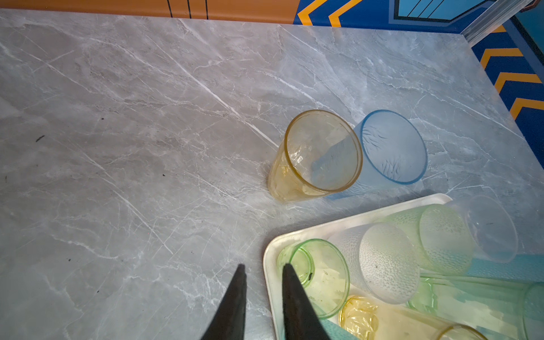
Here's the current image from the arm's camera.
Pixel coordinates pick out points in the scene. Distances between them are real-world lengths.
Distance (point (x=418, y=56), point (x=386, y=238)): 20.3 inches.
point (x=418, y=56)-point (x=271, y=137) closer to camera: Point (x=271, y=137).
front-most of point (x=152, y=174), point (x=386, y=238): Point (x=386, y=238).
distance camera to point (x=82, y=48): 12.7 inches.
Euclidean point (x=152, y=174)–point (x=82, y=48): 9.7 inches.
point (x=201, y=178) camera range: 11.7 inches.
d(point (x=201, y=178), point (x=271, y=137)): 5.4 inches.
